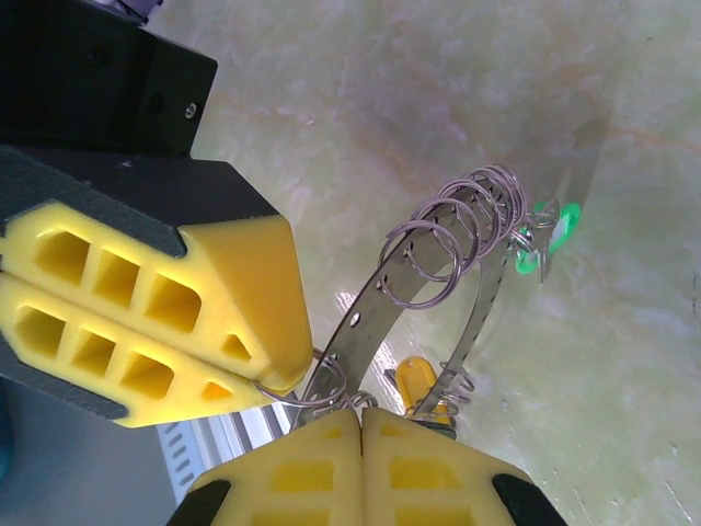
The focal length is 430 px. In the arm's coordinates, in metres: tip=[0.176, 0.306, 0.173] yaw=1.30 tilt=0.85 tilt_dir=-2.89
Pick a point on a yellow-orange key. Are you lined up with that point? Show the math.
Yellow-orange key: at (421, 384)
Going straight down, the gripper lands at: (510, 399)
Gap right in the image ≈ -0.048 m
Gap up in the image ≈ 0.008 m
Image right, in the arm's axes = (cos(yaw), sin(yaw)) = (cos(1.30), sin(1.30)) = (0.267, 0.964)
Image up, in the arm's axes = (-sin(yaw), cos(yaw)) = (-0.964, 0.267)
Move = gap right × image right + gap up × image up = -0.048 × (0.267, 0.964) + 0.008 × (-0.964, 0.267) = (-0.021, -0.044) m
New position = tip + move = (0.176, 0.306) + (-0.021, -0.044) = (0.155, 0.262) m
Distance to move = √((-0.021)² + (-0.044)²) = 0.049 m
Lined up (within 0.02 m)? 0.049 ≥ 0.02, so no
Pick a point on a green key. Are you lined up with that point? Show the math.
Green key: at (569, 219)
Going straight down, the gripper lands at: (510, 399)
Gap right in the image ≈ 0.042 m
Gap up in the image ≈ 0.092 m
Image right, in the arm's axes = (cos(yaw), sin(yaw)) = (cos(1.30), sin(1.30)) = (0.267, 0.964)
Image up, in the arm's axes = (-sin(yaw), cos(yaw)) = (-0.964, 0.267)
Move = gap right × image right + gap up × image up = 0.042 × (0.267, 0.964) + 0.092 × (-0.964, 0.267) = (-0.077, 0.065) m
New position = tip + move = (0.176, 0.306) + (-0.077, 0.065) = (0.099, 0.371) m
Distance to move = √((-0.077)² + 0.065²) = 0.101 m
Lined up (within 0.02 m)? 0.101 ≥ 0.02, so no
